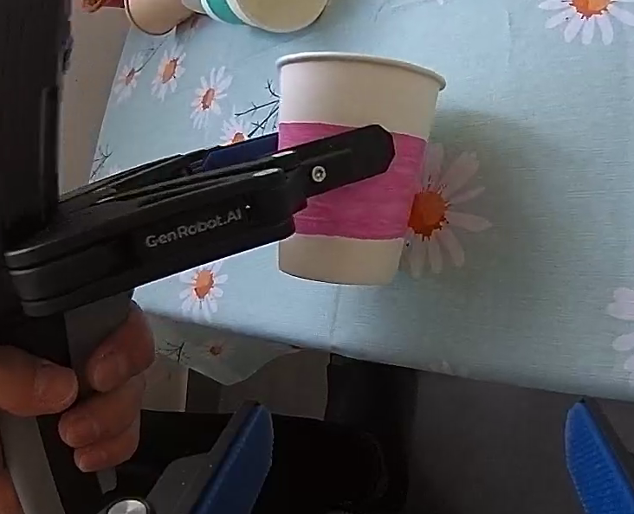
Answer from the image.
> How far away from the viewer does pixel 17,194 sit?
Looks like 13.6 centimeters.
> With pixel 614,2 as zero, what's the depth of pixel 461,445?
About 45.4 centimeters.
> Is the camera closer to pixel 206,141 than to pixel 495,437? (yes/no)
yes
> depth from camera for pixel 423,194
25.8 centimeters or so.
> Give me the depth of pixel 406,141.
About 20.9 centimeters from the camera.
